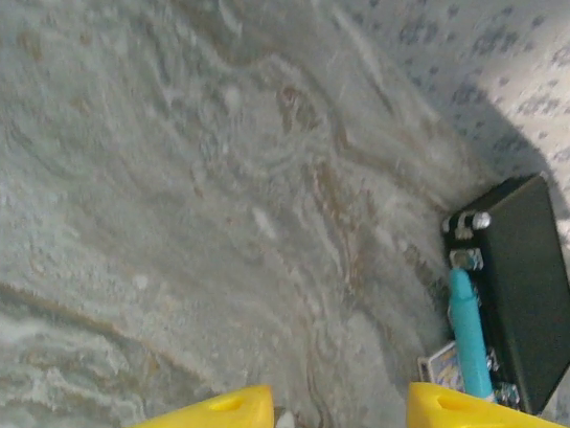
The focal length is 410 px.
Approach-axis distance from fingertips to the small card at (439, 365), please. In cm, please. 31.6 centimeters
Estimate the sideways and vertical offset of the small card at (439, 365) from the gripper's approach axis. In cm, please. 12.3 centimeters right, then 26.2 centimeters down
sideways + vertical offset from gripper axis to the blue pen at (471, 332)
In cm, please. 16.3 centimeters right, then 23.1 centimeters down
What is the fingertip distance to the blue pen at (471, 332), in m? 0.442 meters
